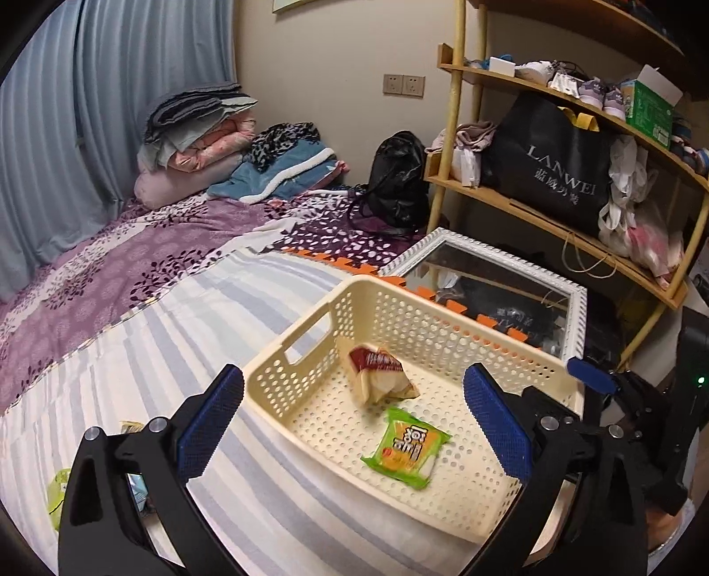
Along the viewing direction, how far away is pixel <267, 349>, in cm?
23.2 cm
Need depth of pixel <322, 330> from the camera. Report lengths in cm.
30.6 cm
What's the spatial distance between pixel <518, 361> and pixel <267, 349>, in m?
0.248 m
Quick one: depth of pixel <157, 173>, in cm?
92.8 cm
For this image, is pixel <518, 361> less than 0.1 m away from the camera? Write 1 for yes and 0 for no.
0
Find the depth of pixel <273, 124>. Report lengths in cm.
126.0 cm
